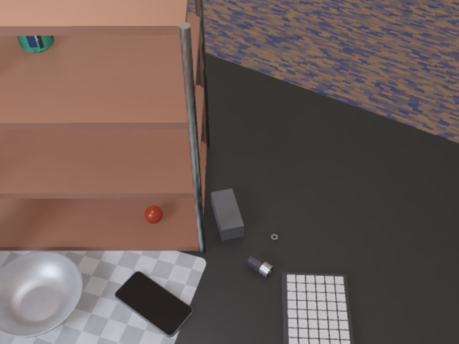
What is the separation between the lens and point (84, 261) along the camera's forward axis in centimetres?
111.7

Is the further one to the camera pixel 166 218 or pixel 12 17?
pixel 166 218

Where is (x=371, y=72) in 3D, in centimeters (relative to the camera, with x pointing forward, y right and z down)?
(256.1, 67.5, -47.3)

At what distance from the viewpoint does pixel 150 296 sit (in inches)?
41.51

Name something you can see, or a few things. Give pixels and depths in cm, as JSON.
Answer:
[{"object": "bowl", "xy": [38, 293], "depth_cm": 106.4}, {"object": "ball", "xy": [153, 214], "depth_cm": 113.3}]

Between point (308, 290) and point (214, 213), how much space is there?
10.67 inches

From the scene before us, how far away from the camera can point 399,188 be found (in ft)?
4.08

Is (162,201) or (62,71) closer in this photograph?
(62,71)

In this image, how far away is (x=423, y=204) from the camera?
1.21m

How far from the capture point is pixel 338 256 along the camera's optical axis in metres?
1.12

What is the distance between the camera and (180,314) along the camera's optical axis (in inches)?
40.51

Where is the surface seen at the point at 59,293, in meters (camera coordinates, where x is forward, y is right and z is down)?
(1.064, -0.336, 0.241)

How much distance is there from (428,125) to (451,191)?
3.815ft

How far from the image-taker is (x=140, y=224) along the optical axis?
116.0cm

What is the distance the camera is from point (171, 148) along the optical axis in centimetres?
106.3

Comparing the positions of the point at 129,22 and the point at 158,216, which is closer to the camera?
the point at 129,22

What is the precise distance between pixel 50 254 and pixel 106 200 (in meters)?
0.18

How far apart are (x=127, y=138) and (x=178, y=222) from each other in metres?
0.22
